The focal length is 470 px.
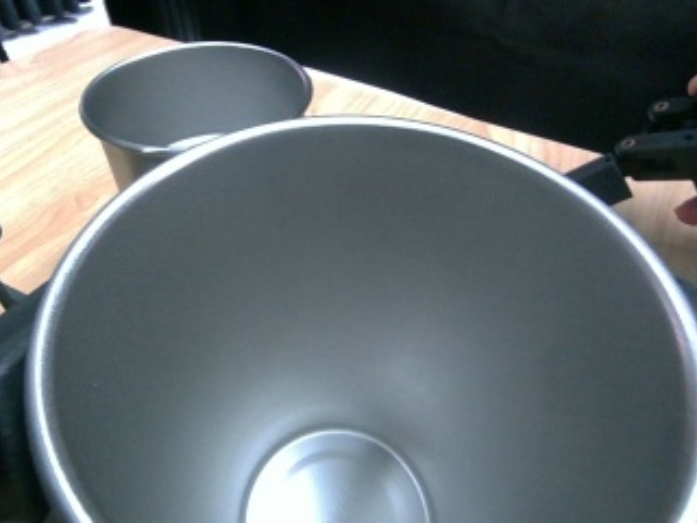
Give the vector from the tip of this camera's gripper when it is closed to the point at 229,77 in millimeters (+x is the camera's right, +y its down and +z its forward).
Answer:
(-52, -85, 82)

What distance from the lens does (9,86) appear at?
331 millimetres

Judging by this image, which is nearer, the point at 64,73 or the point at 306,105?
the point at 306,105

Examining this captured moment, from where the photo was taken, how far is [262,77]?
7.61 inches

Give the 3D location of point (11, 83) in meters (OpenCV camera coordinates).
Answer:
(-0.251, -0.132, 0.333)

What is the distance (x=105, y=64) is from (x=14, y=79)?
0.067 meters

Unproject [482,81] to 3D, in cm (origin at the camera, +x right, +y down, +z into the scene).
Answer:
(29.3, -39.7, 106.4)

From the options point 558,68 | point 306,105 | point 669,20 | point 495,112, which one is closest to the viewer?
point 306,105

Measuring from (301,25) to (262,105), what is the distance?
1190 millimetres

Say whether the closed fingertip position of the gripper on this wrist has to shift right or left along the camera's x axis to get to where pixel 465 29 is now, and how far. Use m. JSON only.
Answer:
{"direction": "right", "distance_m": 0.245}

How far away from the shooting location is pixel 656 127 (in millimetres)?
219

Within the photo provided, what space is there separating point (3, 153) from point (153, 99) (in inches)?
6.14

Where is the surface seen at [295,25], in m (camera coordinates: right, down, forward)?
(-0.145, -0.633, 1.256)

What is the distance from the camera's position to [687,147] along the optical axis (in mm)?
193

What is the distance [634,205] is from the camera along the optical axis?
257 millimetres

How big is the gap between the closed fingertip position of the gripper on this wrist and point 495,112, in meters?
1.078

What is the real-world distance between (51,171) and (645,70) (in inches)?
39.25

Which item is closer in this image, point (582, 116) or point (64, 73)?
point (64, 73)

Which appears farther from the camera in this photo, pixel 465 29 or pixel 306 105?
pixel 465 29

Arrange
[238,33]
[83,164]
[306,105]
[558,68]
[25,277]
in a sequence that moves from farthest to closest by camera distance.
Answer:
[238,33] > [558,68] > [83,164] > [25,277] > [306,105]

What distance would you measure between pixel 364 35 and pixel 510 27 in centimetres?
35.3

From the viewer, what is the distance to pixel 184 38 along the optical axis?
4.192ft

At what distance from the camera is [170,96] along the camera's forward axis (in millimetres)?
192

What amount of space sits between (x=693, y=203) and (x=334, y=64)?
3.808ft

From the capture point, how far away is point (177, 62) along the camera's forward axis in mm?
186

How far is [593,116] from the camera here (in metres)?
0.981
